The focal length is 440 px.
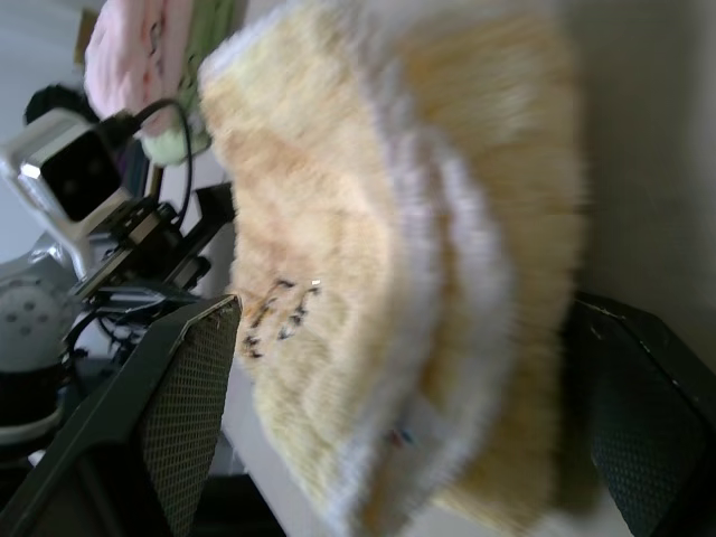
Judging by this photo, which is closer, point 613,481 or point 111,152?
point 613,481

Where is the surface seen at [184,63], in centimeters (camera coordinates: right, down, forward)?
(-14.5, -17.3, 37.4)

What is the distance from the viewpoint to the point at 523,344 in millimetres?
76

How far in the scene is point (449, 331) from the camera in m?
0.075

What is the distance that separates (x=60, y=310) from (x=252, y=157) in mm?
258

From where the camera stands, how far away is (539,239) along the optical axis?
0.077m

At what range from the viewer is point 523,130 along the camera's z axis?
7.5 centimetres

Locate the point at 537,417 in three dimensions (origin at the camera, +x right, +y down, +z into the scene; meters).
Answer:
(0.033, 0.028, 0.080)

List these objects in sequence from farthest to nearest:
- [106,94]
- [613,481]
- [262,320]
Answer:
[106,94], [262,320], [613,481]

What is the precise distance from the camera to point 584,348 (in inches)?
3.00

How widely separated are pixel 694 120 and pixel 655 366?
45 millimetres

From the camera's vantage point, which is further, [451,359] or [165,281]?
[165,281]

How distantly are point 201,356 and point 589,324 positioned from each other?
6.7cm

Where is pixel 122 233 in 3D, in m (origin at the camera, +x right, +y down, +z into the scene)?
(-0.127, -0.018, 0.241)

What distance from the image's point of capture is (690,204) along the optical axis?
7.8 cm

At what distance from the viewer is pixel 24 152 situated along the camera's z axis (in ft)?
0.700

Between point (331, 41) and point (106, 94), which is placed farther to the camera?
point (106, 94)

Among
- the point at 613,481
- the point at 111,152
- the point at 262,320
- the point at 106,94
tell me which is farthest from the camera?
the point at 106,94

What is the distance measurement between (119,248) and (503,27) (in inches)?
9.24

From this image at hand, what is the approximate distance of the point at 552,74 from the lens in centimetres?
7.6

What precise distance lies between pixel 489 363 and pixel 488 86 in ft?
0.155

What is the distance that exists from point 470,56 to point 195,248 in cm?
23.4

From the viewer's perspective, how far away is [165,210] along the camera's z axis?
25.9 centimetres
